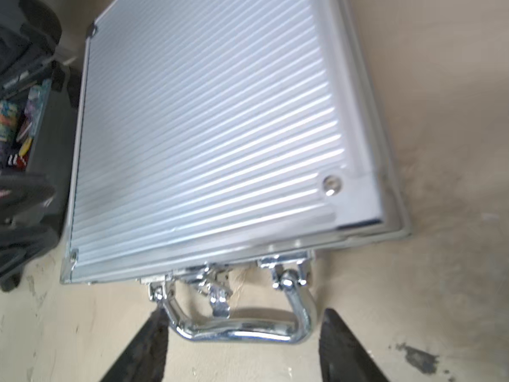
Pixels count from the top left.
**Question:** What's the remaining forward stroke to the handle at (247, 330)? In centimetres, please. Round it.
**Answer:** 5

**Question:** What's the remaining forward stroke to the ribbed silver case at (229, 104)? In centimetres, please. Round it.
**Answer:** 7

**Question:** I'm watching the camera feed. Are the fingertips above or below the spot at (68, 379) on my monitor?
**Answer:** above

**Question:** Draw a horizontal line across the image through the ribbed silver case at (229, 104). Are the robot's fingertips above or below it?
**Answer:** below

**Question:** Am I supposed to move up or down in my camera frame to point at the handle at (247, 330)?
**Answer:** down

